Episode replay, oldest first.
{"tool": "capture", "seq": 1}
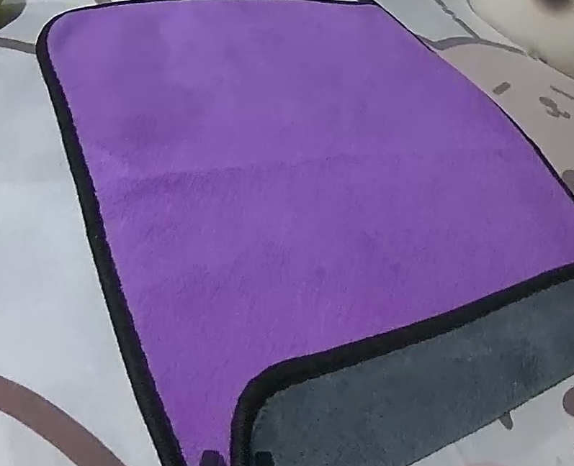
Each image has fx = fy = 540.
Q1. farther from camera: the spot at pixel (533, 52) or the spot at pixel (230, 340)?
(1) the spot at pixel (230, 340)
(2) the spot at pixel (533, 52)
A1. 2

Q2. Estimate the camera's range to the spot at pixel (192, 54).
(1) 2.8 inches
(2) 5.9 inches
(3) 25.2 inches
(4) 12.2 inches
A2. 4

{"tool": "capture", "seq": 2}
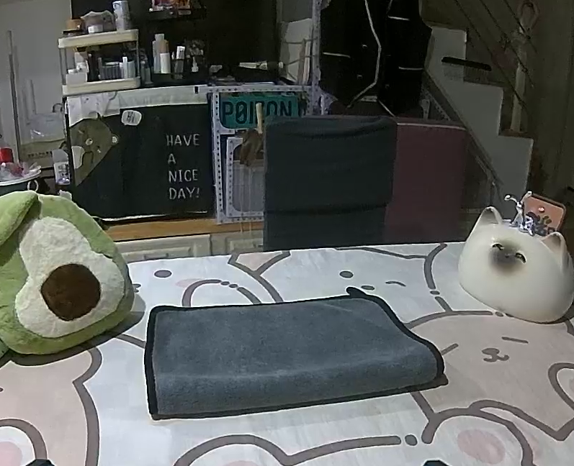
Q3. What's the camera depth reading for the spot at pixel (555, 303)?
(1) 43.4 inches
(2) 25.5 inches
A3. 2

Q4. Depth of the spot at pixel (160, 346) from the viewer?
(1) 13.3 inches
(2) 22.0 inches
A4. 2

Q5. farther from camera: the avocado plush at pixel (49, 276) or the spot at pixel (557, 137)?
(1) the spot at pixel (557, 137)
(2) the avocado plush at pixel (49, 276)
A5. 1

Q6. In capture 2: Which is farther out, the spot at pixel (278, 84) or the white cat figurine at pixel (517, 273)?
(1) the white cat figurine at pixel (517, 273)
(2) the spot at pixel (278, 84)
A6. 2

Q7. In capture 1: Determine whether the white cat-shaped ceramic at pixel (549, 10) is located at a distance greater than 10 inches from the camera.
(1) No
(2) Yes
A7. 2

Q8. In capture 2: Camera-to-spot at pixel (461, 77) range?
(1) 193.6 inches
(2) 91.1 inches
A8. 2

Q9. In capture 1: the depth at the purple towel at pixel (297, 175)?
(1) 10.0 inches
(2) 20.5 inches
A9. 1

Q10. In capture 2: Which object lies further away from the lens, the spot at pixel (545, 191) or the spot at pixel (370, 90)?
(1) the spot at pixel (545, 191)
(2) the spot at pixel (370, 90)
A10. 1

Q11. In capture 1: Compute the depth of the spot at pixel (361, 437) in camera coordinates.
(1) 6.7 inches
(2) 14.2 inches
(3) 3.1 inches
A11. 1

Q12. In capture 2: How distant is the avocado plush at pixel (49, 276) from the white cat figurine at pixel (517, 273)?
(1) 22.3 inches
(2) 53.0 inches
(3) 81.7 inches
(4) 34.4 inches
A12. 1

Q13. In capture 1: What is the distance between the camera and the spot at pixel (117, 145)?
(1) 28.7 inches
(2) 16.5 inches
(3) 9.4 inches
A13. 3

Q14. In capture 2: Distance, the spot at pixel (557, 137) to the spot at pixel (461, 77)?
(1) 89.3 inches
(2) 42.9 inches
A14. 2

